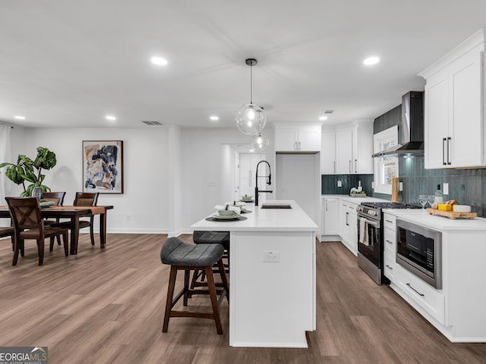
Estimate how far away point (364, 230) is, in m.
3.900
